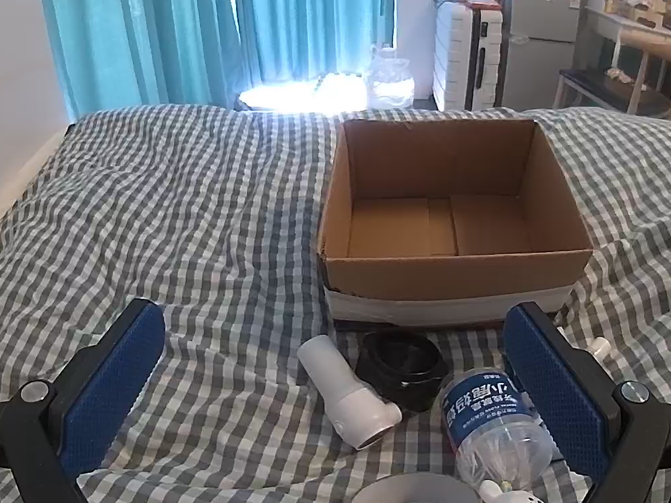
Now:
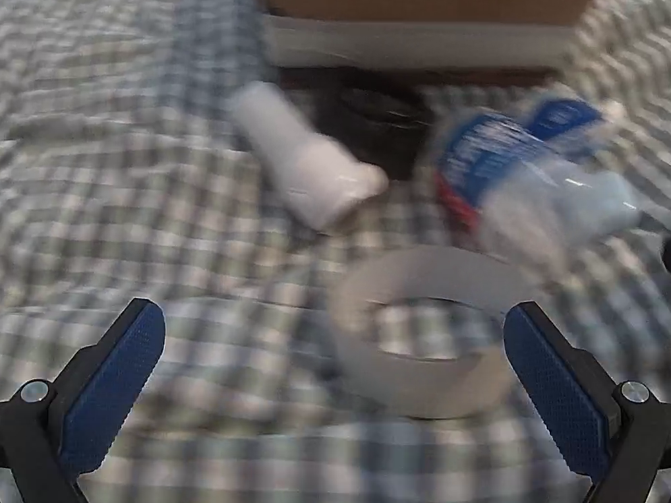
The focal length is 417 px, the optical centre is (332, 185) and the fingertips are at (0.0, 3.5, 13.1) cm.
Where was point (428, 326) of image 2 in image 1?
out of view
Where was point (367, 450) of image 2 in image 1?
out of view
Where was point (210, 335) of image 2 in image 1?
out of view
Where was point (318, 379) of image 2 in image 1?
out of view
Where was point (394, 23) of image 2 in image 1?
[421, 301]
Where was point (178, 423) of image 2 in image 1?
out of view
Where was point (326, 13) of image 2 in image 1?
[370, 293]
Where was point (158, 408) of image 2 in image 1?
out of view
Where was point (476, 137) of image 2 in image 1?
[470, 397]
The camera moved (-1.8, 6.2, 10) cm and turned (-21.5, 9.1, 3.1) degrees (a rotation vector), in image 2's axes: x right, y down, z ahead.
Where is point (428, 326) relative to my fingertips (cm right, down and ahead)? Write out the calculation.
In image 1: out of view, so can't triangulate
Depth by eye ≈ 17.7 cm
Right of the camera ≈ 4.3 cm
Down from the camera ≈ 6.4 cm
Offset = (right, down, depth) − fingertips = (4.3, 6.4, 17.7) − (0.0, 3.5, 13.1) = (4.3, 2.9, 4.6) cm
Between the fingers? no
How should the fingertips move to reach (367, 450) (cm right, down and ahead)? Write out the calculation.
In image 1: out of view, so can't triangulate
Depth by eye ≈ 11.3 cm
Right of the camera ≈ 1.1 cm
Down from the camera ≈ 8.4 cm
Offset = (right, down, depth) − fingertips = (1.1, 8.4, 11.3) − (0.0, 3.5, 13.1) = (1.1, 4.9, -1.8) cm
Between the fingers? no
